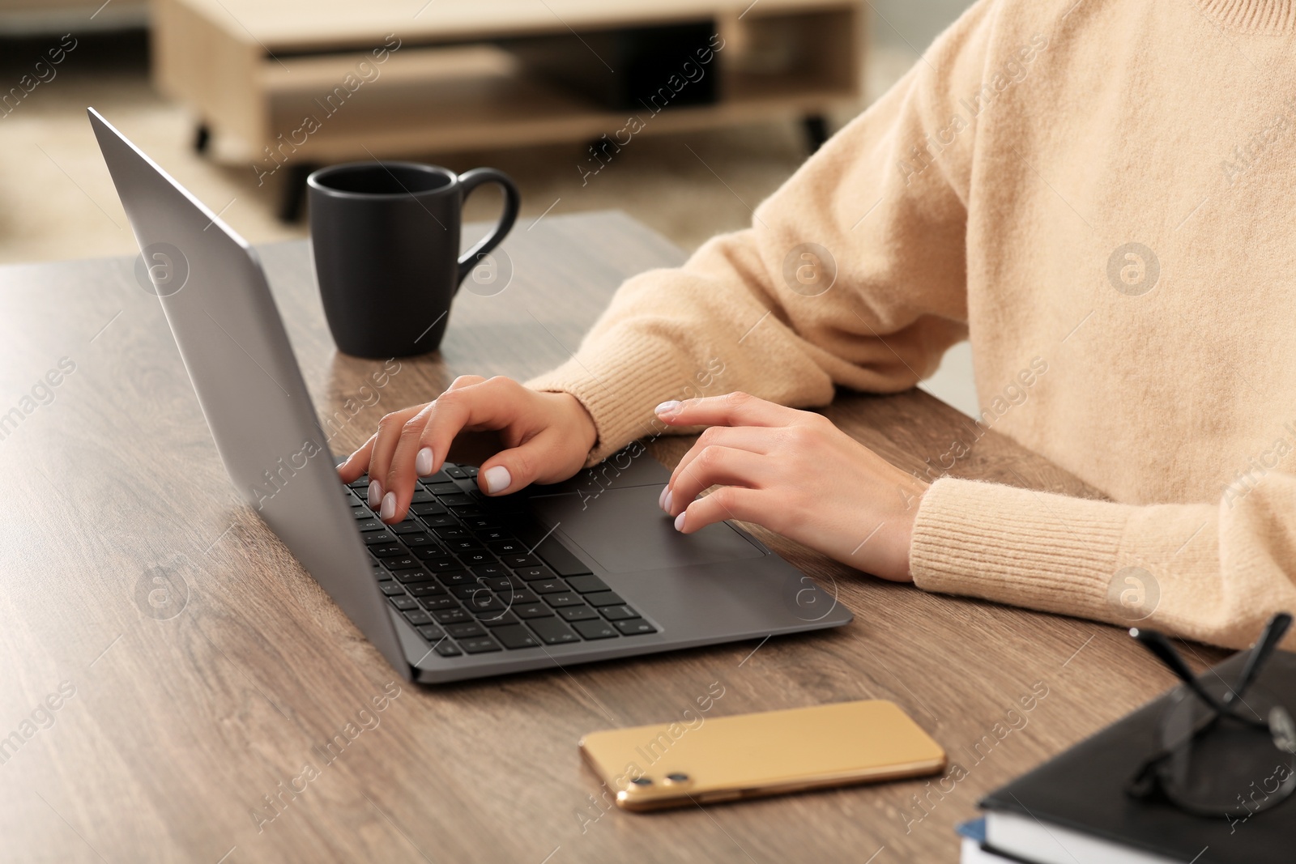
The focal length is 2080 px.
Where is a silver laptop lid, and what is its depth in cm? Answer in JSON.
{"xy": [248, 381], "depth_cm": 81.6}
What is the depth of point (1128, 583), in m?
0.835
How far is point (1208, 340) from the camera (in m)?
0.979
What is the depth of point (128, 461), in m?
0.954
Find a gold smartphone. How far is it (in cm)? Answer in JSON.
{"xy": [760, 754], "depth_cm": 73.2}
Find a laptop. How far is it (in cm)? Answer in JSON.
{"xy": [453, 529], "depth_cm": 88.7}
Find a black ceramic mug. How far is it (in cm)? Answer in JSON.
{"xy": [394, 252], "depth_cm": 110.1}
